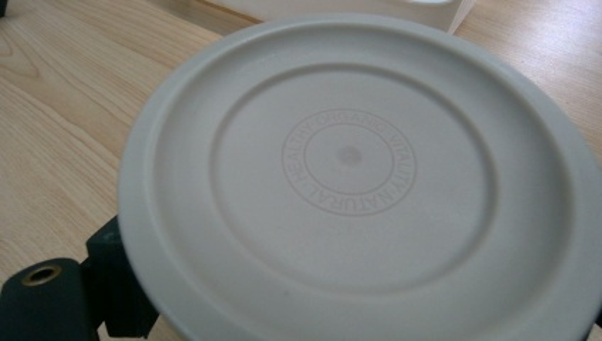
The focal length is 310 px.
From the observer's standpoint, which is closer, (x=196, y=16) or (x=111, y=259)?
(x=111, y=259)

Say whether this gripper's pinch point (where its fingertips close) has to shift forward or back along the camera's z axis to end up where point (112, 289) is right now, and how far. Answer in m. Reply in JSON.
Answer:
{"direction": "back", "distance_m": 0.043}

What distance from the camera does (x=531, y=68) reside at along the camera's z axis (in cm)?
19.7

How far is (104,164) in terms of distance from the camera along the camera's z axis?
0.160 m

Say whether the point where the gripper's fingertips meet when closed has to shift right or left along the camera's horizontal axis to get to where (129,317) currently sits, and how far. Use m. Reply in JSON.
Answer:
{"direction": "left", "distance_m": 0.048}

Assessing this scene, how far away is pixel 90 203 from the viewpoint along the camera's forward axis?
0.146 m

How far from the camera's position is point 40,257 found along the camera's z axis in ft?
0.432

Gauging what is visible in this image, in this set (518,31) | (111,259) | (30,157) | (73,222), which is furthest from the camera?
(518,31)

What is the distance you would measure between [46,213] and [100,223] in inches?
1.12

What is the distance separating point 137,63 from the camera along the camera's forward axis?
209 millimetres

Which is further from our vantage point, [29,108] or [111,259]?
[29,108]

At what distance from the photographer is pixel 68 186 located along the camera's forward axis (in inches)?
6.00

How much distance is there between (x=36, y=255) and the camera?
13.2 cm

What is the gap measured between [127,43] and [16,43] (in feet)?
0.272

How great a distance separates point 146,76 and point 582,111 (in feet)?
0.864

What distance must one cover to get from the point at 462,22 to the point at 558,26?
0.068 m

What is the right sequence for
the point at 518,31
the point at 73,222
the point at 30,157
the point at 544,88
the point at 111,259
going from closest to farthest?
1. the point at 111,259
2. the point at 73,222
3. the point at 30,157
4. the point at 544,88
5. the point at 518,31

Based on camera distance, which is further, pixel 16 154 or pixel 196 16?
pixel 196 16

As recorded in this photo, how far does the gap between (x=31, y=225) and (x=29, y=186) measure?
24 millimetres

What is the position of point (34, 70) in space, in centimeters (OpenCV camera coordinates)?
(-18.0, -6.8, 20.8)

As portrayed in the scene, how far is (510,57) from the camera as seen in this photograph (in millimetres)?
204

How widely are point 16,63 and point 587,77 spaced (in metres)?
0.376

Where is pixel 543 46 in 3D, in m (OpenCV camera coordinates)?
(0.166, -0.085, 0.210)

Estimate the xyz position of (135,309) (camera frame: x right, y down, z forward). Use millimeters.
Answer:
(-38, 32, 70)

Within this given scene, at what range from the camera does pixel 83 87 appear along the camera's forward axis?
0.644 feet

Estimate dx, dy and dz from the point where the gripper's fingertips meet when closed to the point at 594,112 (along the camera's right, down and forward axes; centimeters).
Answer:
(15.7, -3.9, 6.1)

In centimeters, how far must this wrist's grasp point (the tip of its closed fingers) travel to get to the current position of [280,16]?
14.6
